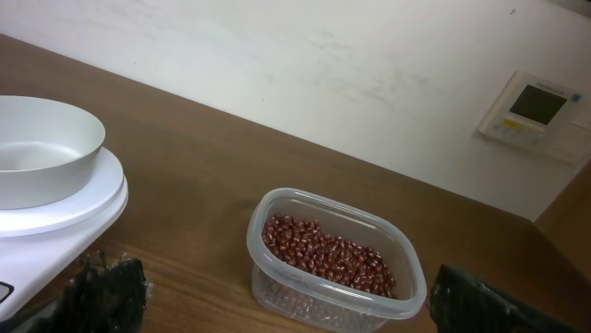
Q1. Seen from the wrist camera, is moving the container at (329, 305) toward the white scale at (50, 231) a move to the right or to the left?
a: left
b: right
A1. a

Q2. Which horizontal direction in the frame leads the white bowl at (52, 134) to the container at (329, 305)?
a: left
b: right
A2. b

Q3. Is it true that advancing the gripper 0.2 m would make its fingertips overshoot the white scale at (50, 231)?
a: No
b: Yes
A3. b

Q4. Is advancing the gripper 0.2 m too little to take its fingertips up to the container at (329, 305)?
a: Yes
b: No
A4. b

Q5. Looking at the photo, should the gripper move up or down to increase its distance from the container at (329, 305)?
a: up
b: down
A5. a

